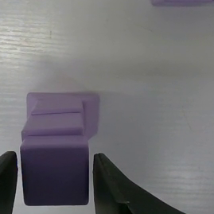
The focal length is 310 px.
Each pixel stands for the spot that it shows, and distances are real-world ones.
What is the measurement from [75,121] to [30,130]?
2.4 centimetres

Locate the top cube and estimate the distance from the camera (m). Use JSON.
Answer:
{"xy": [55, 171], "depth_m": 0.134}

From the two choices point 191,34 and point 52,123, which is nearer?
point 52,123

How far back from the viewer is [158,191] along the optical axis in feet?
0.830

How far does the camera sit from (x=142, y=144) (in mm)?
243

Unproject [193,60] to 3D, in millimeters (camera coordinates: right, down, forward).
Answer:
(61, -33, 233)

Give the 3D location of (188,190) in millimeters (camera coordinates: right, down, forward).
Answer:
(64, 67, 255)

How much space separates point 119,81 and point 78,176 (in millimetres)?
108

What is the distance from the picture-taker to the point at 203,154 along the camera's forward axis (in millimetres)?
250

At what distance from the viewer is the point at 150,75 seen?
0.232 metres

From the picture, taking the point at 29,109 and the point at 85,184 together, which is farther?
the point at 29,109

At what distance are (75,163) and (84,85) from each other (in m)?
0.102

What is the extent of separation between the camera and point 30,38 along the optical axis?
216 mm

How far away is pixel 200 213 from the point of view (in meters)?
0.261

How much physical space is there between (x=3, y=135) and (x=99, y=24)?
0.108m

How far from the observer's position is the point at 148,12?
222 millimetres

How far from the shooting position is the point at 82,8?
21.6cm

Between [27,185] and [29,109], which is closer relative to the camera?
[27,185]
